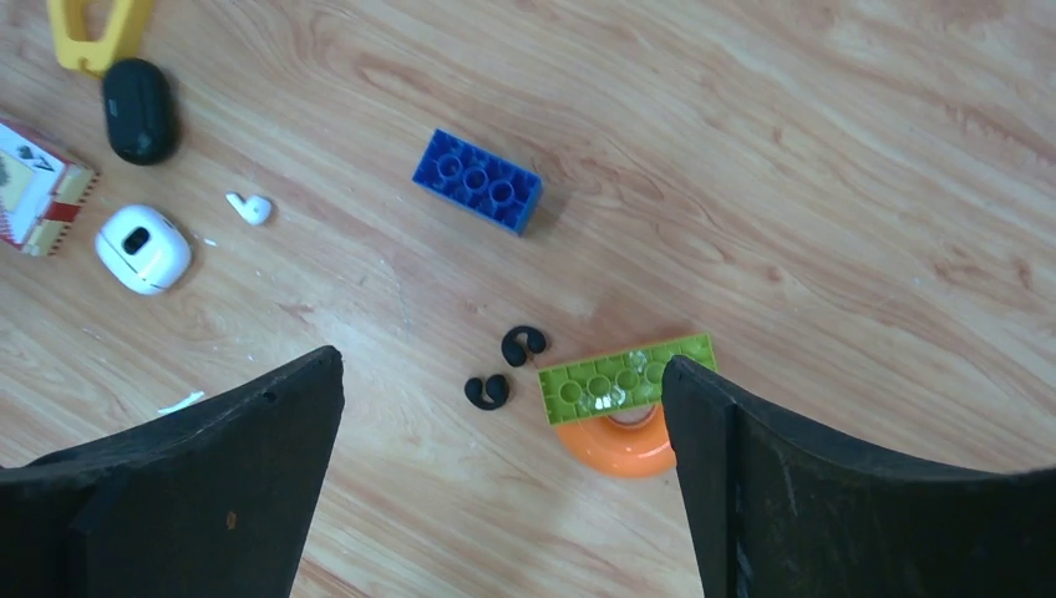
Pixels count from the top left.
> how far apart the green brick located at (595, 386) and the blue brick located at (463, 173)
Tell me briefly.
About 5.4 inches.
> What is the longest measurement of the black oval case located at (137, 92)? Tell me briefly.
My estimate is 2.5 inches.
> Based on this photo, what's the distance between the white charging case located at (141, 246) and the black oval case located at (137, 92)? Tell me briefly.
roughly 3.7 inches
> How wide does the white charging case located at (141, 246) measure? Tell me briefly.
About 2.1 inches, judging by the image.
> Not the length, the width: how wide is the blue brick located at (463, 173)? Tell me briefly.
About 1.3 inches, judging by the image.
